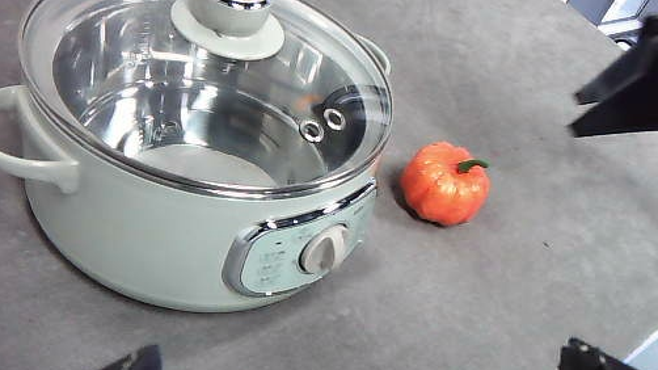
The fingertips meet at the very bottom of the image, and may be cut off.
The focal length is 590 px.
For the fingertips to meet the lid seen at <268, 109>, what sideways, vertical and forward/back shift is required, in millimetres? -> 80 mm left / 0 mm up / 392 mm forward
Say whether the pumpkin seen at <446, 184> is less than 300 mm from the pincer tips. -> No
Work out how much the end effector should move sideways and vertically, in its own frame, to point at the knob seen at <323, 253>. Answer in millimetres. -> 26 mm left / 72 mm down
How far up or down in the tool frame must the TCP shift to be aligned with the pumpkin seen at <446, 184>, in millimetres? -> 69 mm down
